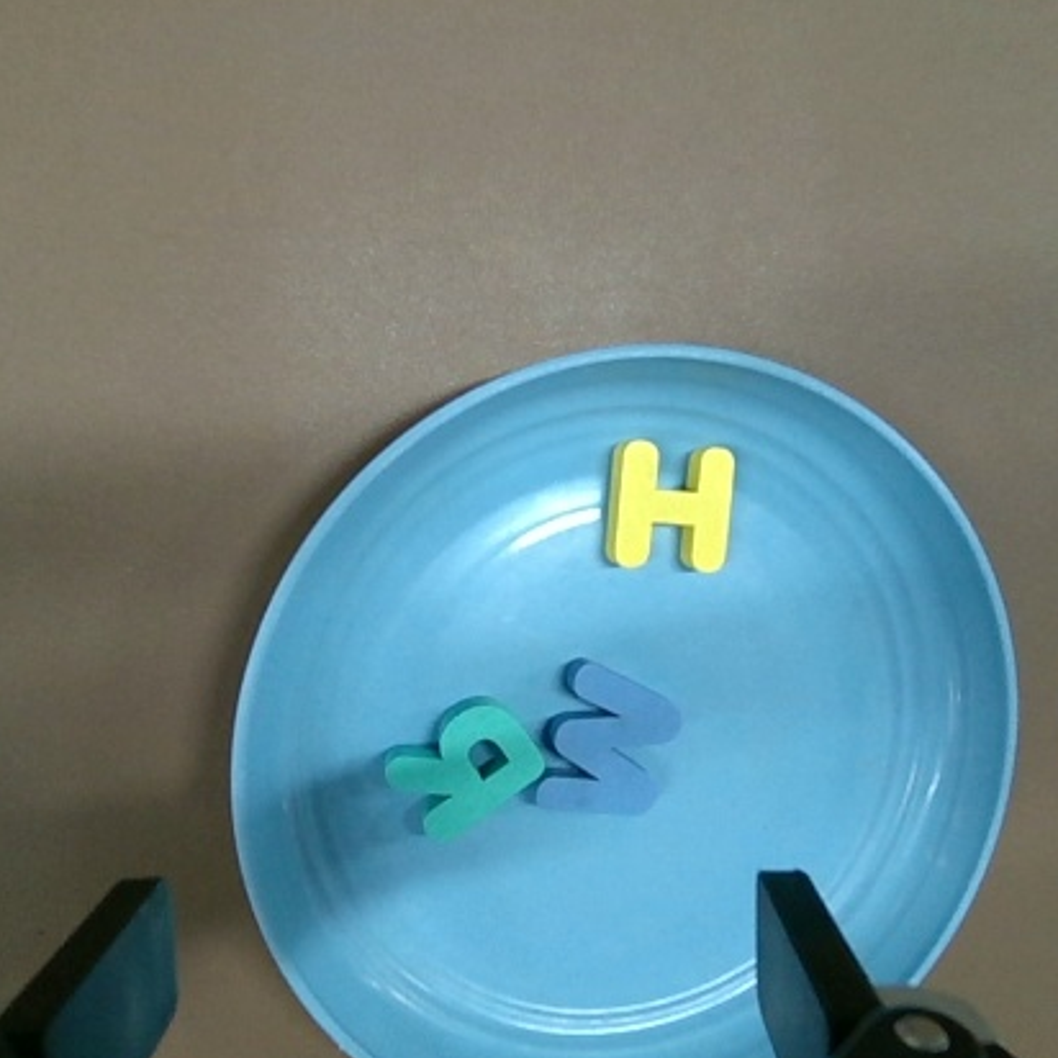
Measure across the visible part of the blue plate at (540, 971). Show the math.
Real size ~ 19.5 cm
Opposite edges: (234, 740), (1013, 740)
Size in the image = 1013 - 234 = 779 px
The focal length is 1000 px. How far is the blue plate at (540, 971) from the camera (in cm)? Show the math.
Depth = focal length * real size / size in the image = 1000 * 19.5 / 779 = 25.0 cm
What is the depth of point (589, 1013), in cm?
25.8
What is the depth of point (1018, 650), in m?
0.29
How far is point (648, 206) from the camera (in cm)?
25.0
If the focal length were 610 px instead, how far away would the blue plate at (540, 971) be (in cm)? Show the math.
Depth = focal length * real size / size in the image = 610 * 19.5 / 779 = 15.3 cm
